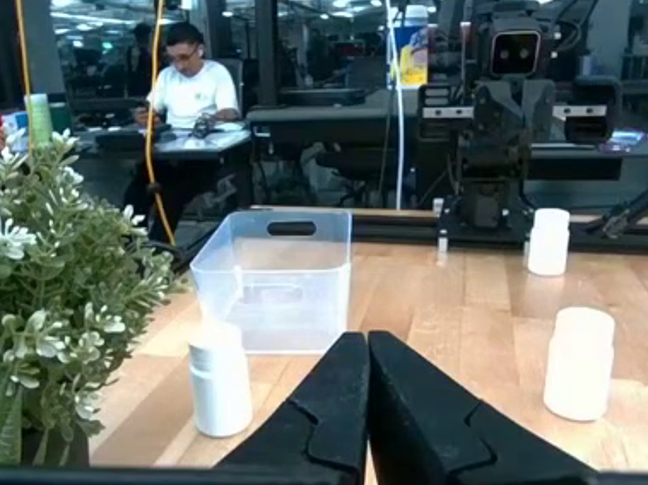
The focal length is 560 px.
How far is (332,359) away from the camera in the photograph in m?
0.090

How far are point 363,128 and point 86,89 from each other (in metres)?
2.510

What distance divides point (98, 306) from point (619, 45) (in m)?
2.748

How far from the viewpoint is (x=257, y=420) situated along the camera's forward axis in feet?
1.294

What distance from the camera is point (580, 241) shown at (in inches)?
27.69

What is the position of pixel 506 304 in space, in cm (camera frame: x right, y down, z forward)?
(18.5, 6.4, 56.8)

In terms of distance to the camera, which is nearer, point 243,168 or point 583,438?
point 583,438

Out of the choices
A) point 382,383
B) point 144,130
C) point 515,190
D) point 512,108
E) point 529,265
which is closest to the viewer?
point 382,383

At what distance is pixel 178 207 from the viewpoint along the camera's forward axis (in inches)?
94.82

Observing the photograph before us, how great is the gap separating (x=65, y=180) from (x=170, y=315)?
33.1 centimetres

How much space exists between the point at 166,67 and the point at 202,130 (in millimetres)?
331

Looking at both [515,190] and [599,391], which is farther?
[515,190]

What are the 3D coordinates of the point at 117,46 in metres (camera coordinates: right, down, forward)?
(-1.139, -1.074, 3.028)

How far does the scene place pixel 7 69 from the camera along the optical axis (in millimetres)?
2989

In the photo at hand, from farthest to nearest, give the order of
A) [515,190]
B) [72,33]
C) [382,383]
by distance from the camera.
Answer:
1. [72,33]
2. [515,190]
3. [382,383]

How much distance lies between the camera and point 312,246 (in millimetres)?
683

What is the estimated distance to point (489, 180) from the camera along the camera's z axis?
72.2cm

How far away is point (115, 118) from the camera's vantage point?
2.909 meters

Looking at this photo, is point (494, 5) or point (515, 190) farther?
point (515, 190)

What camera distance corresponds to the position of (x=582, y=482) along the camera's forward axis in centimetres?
3.6

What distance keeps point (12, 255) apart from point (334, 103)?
1072mm

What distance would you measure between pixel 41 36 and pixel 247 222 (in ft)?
9.860

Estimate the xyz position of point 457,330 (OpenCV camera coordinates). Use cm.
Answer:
(12.4, 8.2, 51.8)
